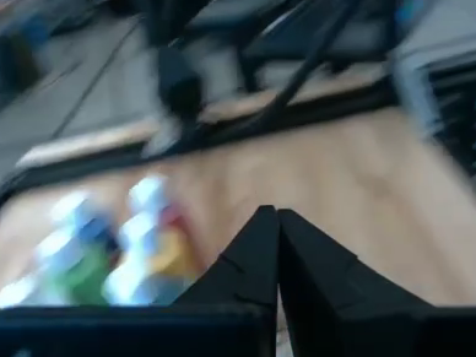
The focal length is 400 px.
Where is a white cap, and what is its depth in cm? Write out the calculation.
Location: (60, 250)
Endpoints: (48, 235), (72, 267)
Size in the image = sqrt((72 - 48)**2 + (267 - 235)**2) = 40 px
Actual size ~ 3.2 cm
Depth = focal length * actual size / size in the image = 400 * 3.2 / 40 = 32.0 cm
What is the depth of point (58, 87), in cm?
415.2
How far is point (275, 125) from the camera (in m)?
0.696
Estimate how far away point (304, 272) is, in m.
0.074
